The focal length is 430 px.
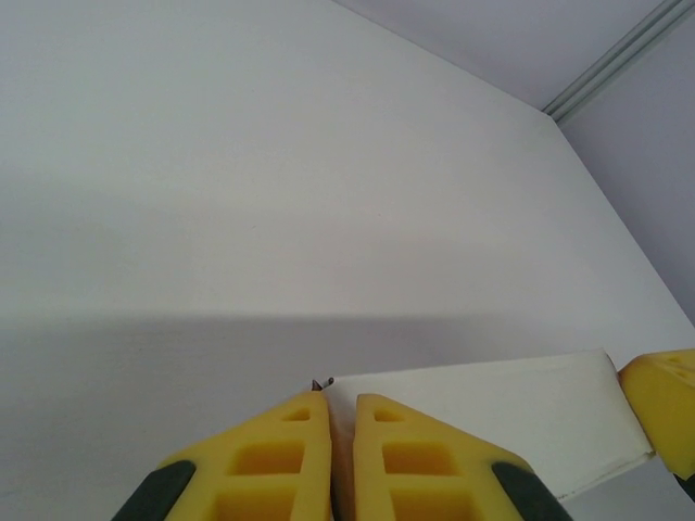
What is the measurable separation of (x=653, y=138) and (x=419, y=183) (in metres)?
0.549

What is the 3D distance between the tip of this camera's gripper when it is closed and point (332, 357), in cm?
12.7

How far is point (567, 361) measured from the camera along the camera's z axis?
0.509 feet

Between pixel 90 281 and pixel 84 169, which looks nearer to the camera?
pixel 90 281

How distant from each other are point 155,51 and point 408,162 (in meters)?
0.209

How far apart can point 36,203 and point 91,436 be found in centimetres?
10.1

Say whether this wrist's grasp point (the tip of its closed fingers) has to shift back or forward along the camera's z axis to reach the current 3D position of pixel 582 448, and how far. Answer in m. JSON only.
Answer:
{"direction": "forward", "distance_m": 0.043}

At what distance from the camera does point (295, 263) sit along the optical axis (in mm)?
239

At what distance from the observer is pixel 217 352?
187 mm

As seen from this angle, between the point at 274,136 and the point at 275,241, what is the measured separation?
0.089 meters

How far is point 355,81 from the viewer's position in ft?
1.300

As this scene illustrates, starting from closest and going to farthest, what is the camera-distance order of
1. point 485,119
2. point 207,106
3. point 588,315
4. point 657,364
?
1. point 657,364
2. point 207,106
3. point 588,315
4. point 485,119

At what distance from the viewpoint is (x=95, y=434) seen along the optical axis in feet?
0.484

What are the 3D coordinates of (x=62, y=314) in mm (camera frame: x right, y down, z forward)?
(-108, 21, 162)

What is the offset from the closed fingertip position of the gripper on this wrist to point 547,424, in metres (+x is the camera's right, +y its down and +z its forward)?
(0.062, 0.017, 0.039)

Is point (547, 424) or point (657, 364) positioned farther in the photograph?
point (657, 364)

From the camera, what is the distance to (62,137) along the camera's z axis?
202mm

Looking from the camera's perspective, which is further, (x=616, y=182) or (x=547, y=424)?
(x=616, y=182)

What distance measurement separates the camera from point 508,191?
17.70 inches

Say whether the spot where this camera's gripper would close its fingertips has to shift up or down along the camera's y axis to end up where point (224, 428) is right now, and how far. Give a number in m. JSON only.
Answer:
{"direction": "down", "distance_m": 0.033}

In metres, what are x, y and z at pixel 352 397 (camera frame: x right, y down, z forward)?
(0.002, 0.030, 0.093)

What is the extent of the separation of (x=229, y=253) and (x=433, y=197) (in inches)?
7.99

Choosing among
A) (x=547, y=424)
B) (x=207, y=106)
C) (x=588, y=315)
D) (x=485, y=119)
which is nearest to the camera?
(x=547, y=424)

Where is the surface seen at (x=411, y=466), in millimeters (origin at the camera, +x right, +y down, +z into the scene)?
(12, 35, 72)

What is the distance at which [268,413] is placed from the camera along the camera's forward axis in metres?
0.080

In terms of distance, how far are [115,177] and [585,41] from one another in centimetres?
78.8

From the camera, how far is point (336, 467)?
7.8 centimetres
